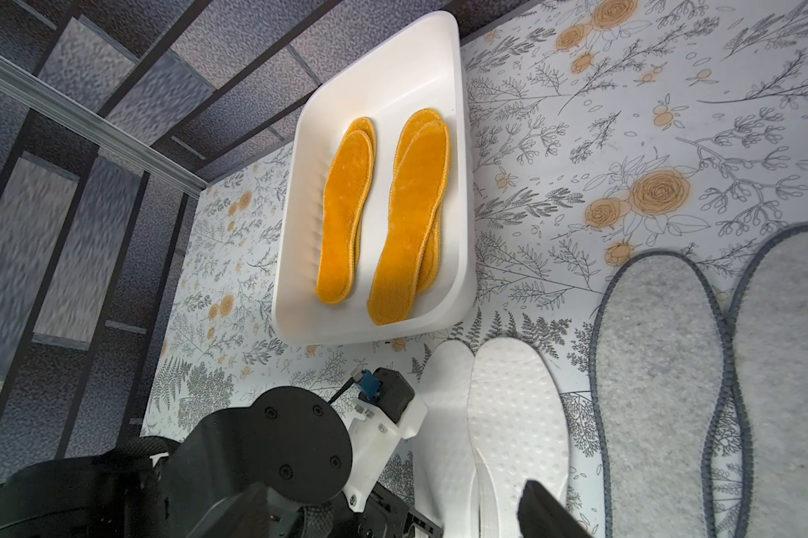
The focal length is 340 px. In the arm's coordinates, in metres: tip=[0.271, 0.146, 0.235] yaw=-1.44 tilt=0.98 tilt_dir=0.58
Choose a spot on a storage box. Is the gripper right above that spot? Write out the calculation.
Storage box: pixel (460, 158)
Where the gripper would land: (548, 472)
Error right in the image ≈ -0.022 m
Error up in the image ≈ 0.245 m
Image right, in the arm's axes = (cos(yaw), sin(yaw)) = (cos(-1.44), sin(-1.44)) = (0.130, -0.991)
Image up, in the arm's axes = (-sin(yaw), cos(yaw)) = (0.991, 0.130)
Move = error right × image right + error up × image up = -0.022 × (0.130, -0.991) + 0.245 × (0.991, 0.130) = (0.240, 0.054) m
New position = tip + move = (0.271, 0.146) + (0.240, 0.054) = (0.511, 0.200) m
Length of the move = √(0.240² + 0.054²) = 0.246 m
Lined up (within 0.02 m)? 0.246 ≥ 0.02, so no
